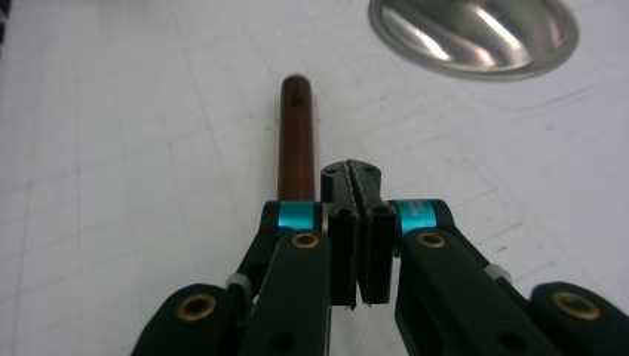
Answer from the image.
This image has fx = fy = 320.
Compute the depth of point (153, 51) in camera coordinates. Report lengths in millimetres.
Roughly 226 millimetres.
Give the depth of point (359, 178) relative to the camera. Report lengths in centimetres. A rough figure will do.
Somewhere near 9 centimetres.
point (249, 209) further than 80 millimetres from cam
yes
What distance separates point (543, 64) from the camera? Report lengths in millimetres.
Around 200 millimetres.
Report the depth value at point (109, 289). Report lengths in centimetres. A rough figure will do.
Roughly 14 centimetres from the viewpoint.
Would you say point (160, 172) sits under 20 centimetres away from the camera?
yes
